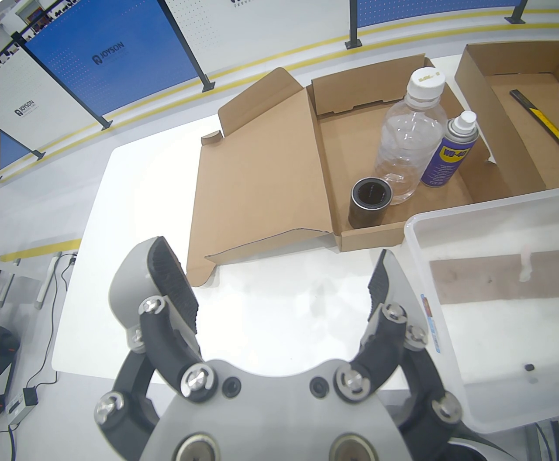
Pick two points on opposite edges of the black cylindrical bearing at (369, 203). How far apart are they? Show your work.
Real size ≈ 4.5 cm
Edges: (350, 201), (387, 206)
Apparent size = √((387 - 350)² + (206 - 201)²) = 37 px
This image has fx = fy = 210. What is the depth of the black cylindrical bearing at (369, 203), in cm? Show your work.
Distance from the camera = focal length · real size / apparent size = 210 · 4.5 / 37 = 25.5 cm
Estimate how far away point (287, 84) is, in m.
0.387
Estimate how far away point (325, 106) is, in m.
0.409
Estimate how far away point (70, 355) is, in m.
0.389
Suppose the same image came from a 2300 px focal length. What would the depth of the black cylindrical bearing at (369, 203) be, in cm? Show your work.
Distance from the camera = focal length · real size / apparent size = 2300 · 4.5 / 37 = 279.7 cm
